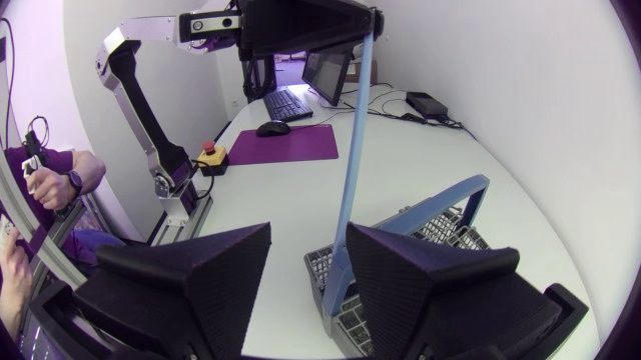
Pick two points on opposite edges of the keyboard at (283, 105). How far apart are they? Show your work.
True size ≈ 16.3 cm
Edge pixels: (268, 109), (302, 101)
Size in the image = √((302 − 268)² + (109 − 101)²) = 35 px
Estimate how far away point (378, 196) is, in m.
0.507
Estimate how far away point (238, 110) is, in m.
2.872
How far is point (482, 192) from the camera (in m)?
0.219
